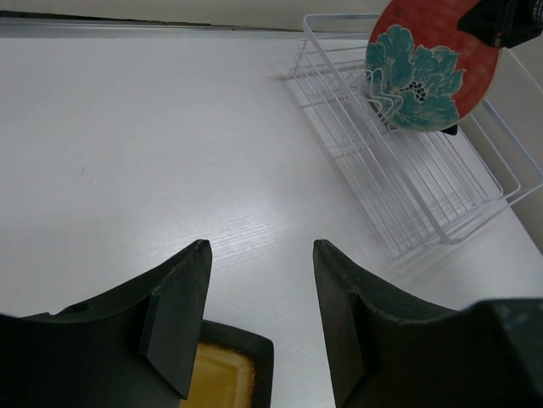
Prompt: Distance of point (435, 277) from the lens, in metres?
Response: 0.537 m

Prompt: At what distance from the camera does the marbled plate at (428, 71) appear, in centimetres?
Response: 51.1 cm

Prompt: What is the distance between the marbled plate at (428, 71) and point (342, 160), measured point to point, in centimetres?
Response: 18.8 cm

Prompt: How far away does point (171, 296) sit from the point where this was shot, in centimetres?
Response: 9.5 cm

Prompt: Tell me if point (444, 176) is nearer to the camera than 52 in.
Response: Yep

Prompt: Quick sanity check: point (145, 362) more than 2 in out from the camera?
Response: Yep

